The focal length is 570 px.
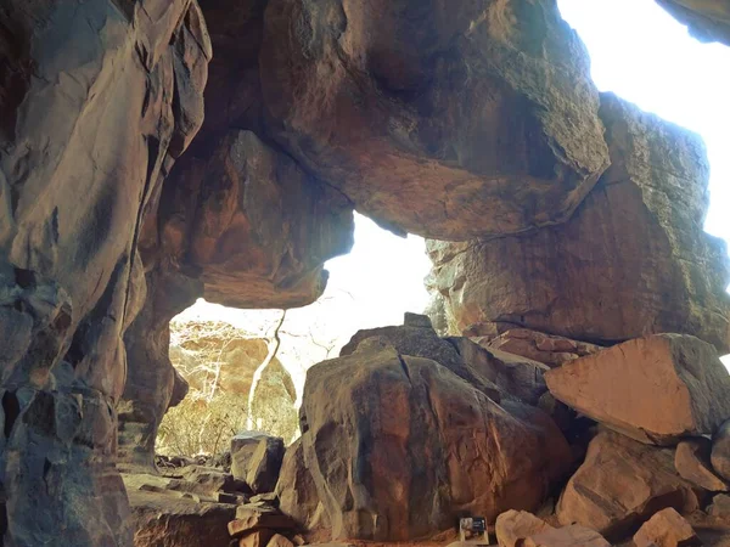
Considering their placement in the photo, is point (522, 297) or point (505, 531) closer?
point (505, 531)

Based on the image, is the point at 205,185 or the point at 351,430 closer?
the point at 351,430

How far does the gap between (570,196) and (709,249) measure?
2.76 meters

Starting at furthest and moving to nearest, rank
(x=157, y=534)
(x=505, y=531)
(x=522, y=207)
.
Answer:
(x=522, y=207) → (x=157, y=534) → (x=505, y=531)

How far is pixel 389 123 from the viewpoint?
748 cm

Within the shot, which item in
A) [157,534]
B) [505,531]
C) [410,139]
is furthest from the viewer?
[410,139]

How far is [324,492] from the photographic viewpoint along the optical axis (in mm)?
5934

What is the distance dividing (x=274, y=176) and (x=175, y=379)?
3.67 metres

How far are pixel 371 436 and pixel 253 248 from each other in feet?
10.8

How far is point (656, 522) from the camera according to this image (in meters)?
4.35

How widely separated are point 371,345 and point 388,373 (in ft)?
4.32

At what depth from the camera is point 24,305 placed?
8.62ft

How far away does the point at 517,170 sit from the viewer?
8023 millimetres

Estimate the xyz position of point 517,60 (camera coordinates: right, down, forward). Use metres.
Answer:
(2.16, -3.01, 8.05)

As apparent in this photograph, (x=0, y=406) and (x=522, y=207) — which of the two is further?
(x=522, y=207)

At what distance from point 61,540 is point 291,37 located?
560 cm

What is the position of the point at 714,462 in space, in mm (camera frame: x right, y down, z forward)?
(2886, 1561, 4703)

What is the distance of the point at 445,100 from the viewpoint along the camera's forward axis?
25.6ft

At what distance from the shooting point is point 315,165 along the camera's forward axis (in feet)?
26.9

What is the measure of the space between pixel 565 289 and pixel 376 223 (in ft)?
11.0

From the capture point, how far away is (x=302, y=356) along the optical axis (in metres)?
18.6

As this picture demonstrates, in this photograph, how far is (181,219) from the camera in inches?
302

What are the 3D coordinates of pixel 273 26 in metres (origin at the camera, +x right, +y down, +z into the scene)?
(-1.07, -2.89, 6.66)
